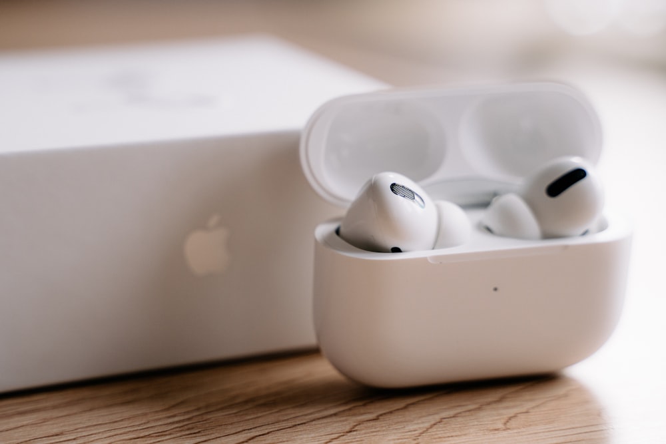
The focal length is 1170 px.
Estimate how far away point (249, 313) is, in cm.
24.3
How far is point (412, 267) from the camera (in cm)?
21.2
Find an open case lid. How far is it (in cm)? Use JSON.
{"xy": [447, 139], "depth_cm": 24.0}
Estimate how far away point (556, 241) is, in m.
0.219
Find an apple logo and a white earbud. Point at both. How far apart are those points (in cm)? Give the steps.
Apple logo: at (208, 249), depth ≈ 23.7 cm
White earbud: at (401, 218), depth ≈ 21.1 cm
Offset in the image plane ≈ 3.8 cm
Depth offset = 23.7 - 21.1 = 2.6 cm
Straight-line distance = √(offset in the image plane² + depth offset²) = √(3.8² + 2.6²) = 4.6 cm
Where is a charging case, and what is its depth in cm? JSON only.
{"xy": [476, 275], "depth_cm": 21.6}
